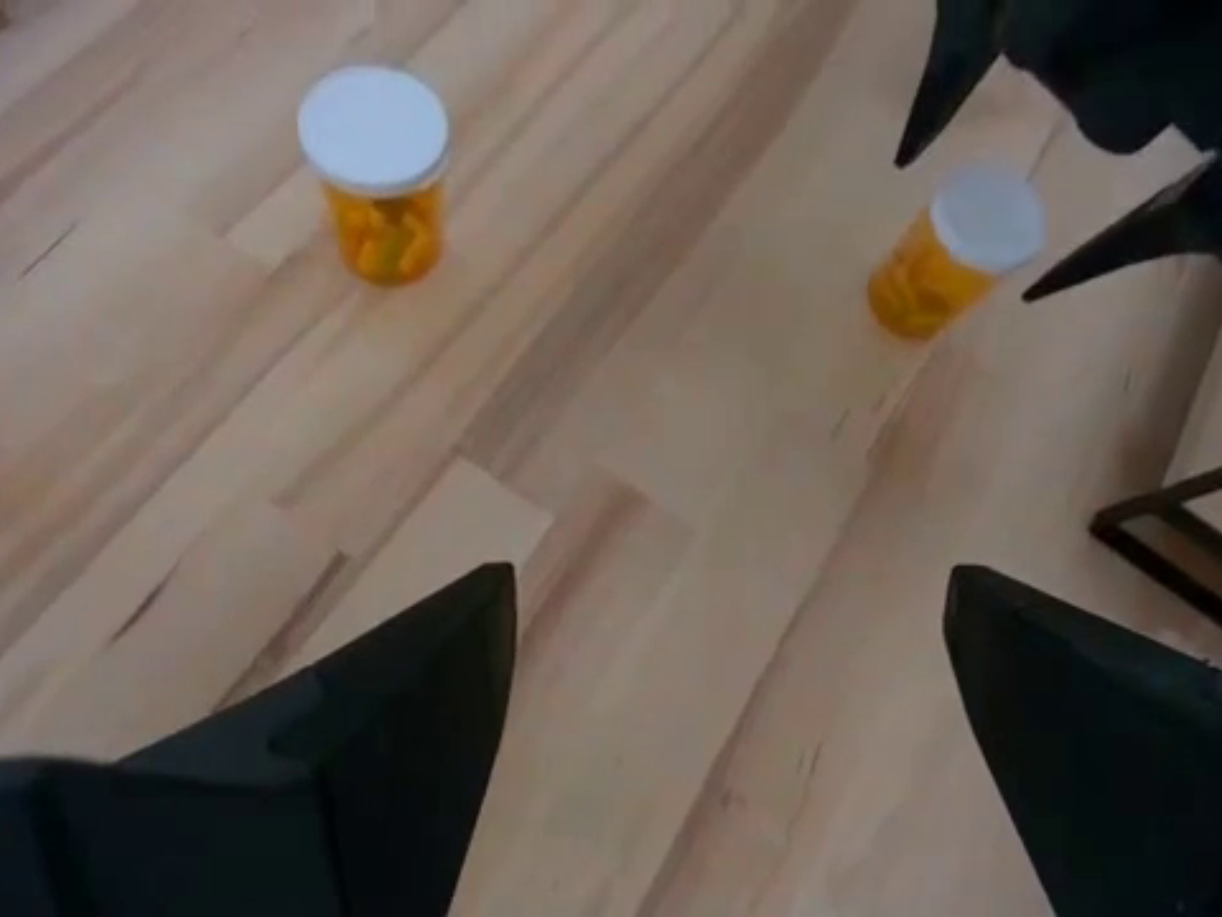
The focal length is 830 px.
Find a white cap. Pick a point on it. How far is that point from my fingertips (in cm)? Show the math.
Where the fingertips would meet: at (746, 610), depth ≈ 11.0 cm
White cap: at (372, 123), depth ≈ 25.8 cm
Ahead = object depth - fingertip depth = 25.8 - 11.0 = 14.8 cm
Right of the fingertips ≈ -10.4 cm
Down from the fingertips ≈ -12.7 cm
Straight-line distance = √(ahead² + right² + down²) = √(14.8² + (-10.4)² + (-12.7)²) = 22.1 cm
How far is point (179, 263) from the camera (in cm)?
29.8
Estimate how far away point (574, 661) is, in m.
0.286
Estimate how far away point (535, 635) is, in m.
0.286
